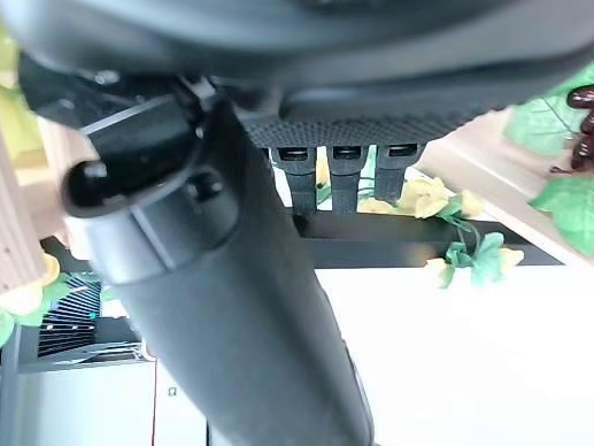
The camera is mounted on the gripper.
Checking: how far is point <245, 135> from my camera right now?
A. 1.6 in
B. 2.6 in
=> B. 2.6 in
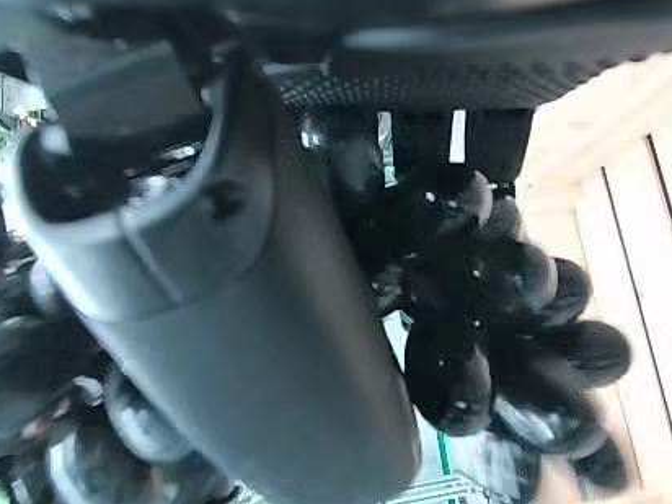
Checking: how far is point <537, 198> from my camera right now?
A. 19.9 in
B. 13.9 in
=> A. 19.9 in
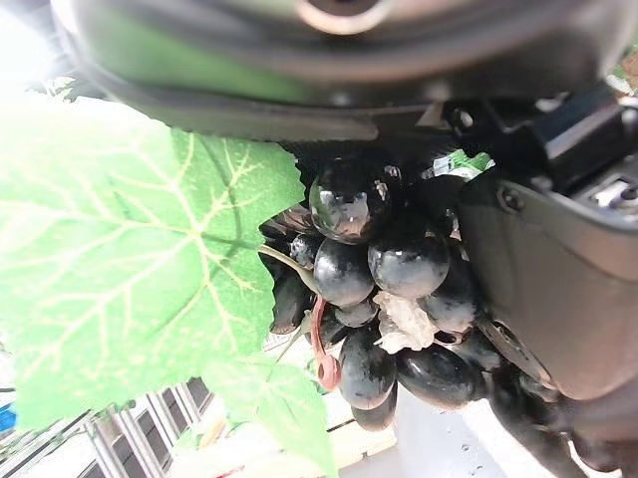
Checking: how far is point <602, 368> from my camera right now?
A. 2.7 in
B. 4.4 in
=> A. 2.7 in
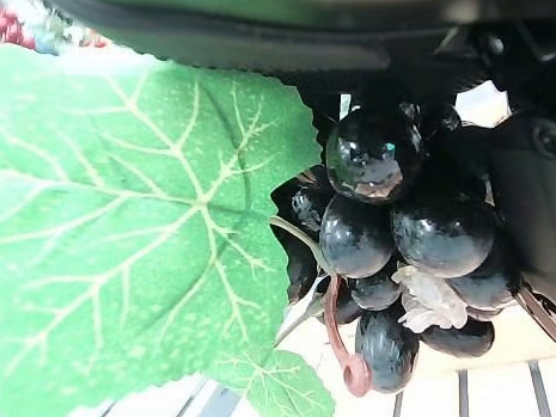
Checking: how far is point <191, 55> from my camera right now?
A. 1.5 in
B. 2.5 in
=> B. 2.5 in
